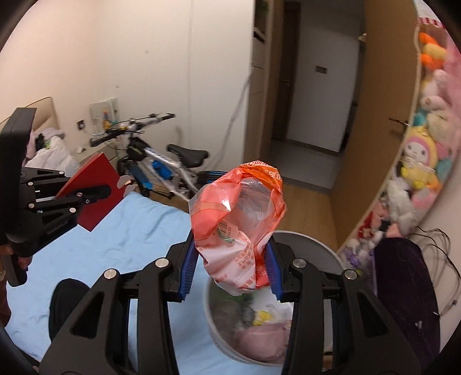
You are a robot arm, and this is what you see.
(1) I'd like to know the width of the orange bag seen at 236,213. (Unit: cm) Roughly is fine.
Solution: 5 cm
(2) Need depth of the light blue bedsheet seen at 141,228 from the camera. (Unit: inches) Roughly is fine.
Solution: 24 in
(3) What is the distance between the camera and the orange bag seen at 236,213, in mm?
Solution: 99 mm
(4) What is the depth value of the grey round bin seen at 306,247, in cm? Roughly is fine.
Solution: 28 cm
